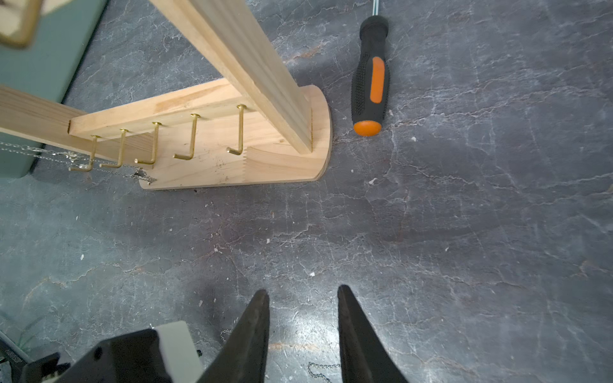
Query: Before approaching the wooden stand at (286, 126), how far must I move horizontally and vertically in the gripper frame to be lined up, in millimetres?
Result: left by 12 millimetres, up by 55 millimetres
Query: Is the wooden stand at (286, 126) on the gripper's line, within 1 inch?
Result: no
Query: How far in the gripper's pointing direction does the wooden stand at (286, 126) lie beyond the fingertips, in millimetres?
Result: about 91 millimetres
